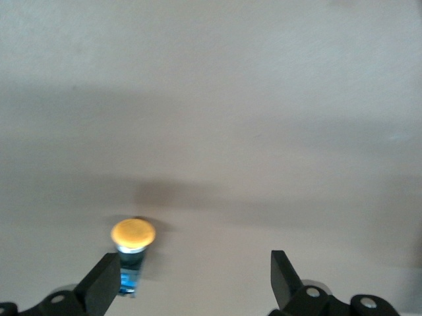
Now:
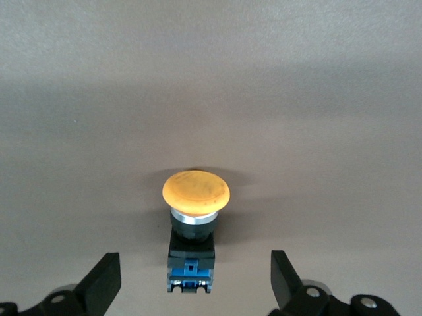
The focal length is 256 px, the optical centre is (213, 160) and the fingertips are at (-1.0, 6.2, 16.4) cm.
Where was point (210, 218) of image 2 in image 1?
[140, 249]
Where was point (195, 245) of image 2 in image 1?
[128, 266]
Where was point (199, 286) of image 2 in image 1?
[126, 292]
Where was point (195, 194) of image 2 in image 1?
[132, 235]
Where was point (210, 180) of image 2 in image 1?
[143, 227]
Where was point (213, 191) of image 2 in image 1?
[143, 234]
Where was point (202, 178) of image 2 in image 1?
[139, 225]
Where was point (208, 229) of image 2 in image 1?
[137, 256]
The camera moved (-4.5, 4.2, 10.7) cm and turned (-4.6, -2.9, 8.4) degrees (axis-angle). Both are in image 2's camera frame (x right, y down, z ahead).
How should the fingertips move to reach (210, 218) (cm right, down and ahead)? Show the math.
In image 1: (140, 249)
Lens distortion: small
With the camera's turn undone = (140, 249) rotated by (4.6, 2.9, -8.4) degrees = (167, 234)
Parallax in x = 167 - 210 = -43 px
Pixels from centre = 167 - 213 = -46 px
Depth = (focal length * move right - pixels from centre * move ahead) / parallax = (256 * (-4.5) - (-46) * 10.7) / (-43) = (-1152 - (-492.2)) / (-43) = -659.8 / (-43) = 15.3 cm
Right of the camera = (x - centre x) * depth / focal length = (210 - 213) * 15.3 / 256 = -0.2 cm
Down from the camera = (y - centre y) * depth / focal length = (218 - 160) * 15.3 / 256 = 3.5 cm
Offset = (right, down, depth) - fingertips = (-0.2, 3.5, 15.3) - (-1.0, 6.2, 16.4) = (0.8, -2.7, -1.1) cm
Would closing now pinch that exact spot? no
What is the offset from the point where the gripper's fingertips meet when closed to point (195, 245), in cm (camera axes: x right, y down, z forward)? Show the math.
In image 1: (128, 266)
Lens distortion: small
With the camera's turn undone = (128, 266) rotated by (4.6, 2.9, -8.4) degrees = (159, 251)
Parallax in x = 159 - 195 = -36 px
Pixels from centre = 159 - 213 = -54 px
Depth = (focal length * move right - pixels from centre * move ahead) / parallax = (256 * (-4.5) - (-54) * 10.7) / (-36) = (-1152 - (-577.8)) / (-36) = -574.2 / (-36) = 16.0 cm
Right of the camera = (x - centre x) * depth / focal length = (195 - 213) * 16.0 / 256 = -1.1 cm
Down from the camera = (y - centre y) * depth / focal length = (245 - 160) * 16.0 / 256 = 5.3 cm
Offset = (right, down, depth) - fingertips = (-1.1, 5.3, 16.0) - (-1.0, 6.2, 16.4) = (-0.1, -0.9, -0.4) cm
Would closing now pinch that exact spot? yes
